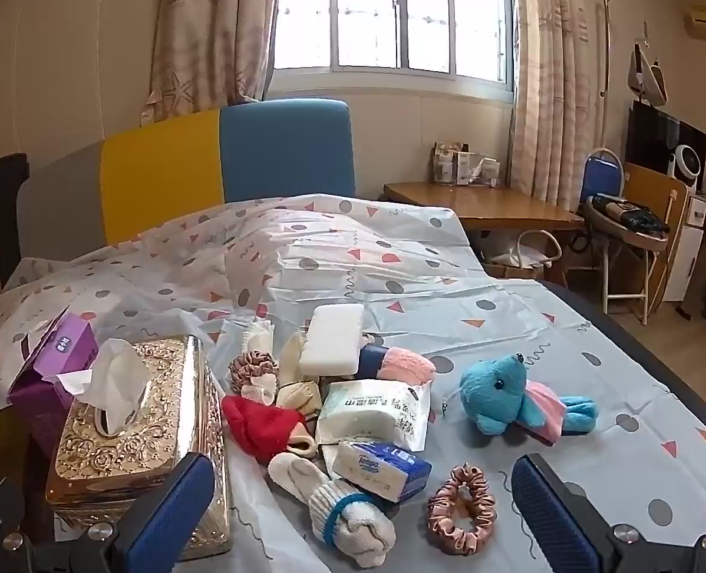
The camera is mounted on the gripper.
If you stretched a string from the bed sheet seen at 547,325 straight to the spot at 418,63, how long would it be? (Unit: inches) Roughly is fine.
Answer:
51
What distance separates the spot at 210,362 from the camera? (Unit: inches) Roughly is fine.
Answer:
16
Need to know the nearer one: the blue plush or the spot at 159,141.
Answer:
blue plush
Can the camera see the scrunchie right now? Reply YES or NO.
Answer:
YES.
